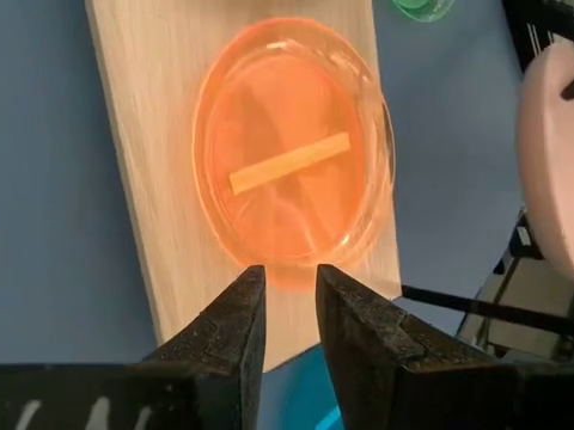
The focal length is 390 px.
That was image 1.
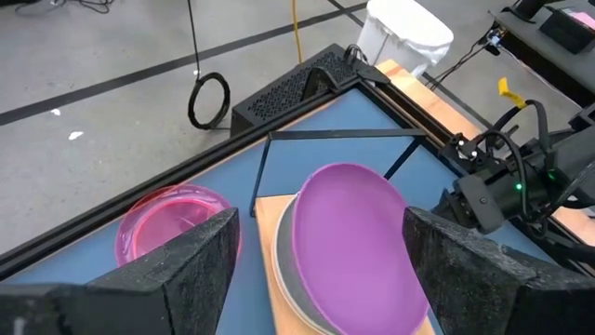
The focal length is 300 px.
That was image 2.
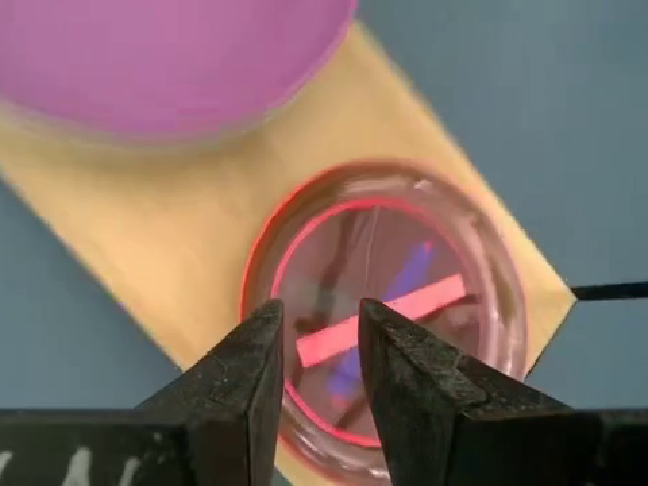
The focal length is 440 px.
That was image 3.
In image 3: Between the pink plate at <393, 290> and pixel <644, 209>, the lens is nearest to the pink plate at <393, 290>.
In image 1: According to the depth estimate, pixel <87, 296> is 204 millimeters from the camera.
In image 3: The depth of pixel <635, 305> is 359 millimeters.
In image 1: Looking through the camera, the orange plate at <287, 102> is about 235 millimeters away.
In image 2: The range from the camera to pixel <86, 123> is 1511 millimeters.
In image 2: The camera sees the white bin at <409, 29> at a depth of 1393 millimeters.
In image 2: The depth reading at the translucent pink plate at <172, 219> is 421 millimeters.
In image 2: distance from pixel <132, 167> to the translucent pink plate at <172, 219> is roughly 1197 millimeters
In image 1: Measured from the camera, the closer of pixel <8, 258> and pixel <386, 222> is pixel <8, 258>.
